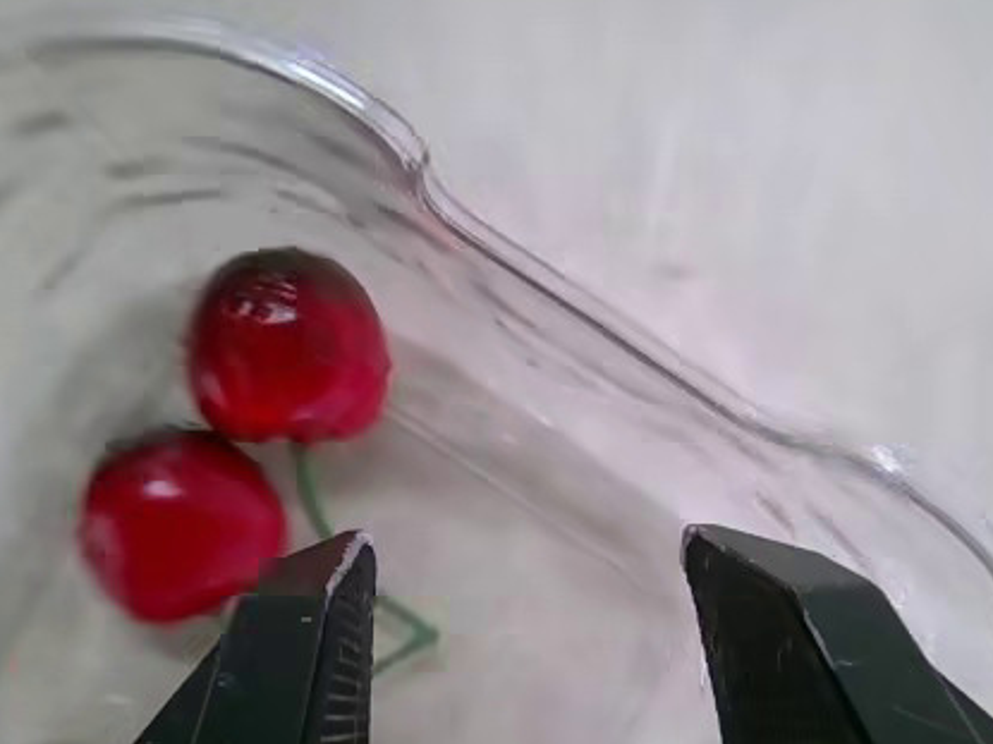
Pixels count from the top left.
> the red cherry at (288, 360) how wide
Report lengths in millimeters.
30
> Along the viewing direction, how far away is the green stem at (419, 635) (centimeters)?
16.7
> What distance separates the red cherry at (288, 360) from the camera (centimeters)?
13.9
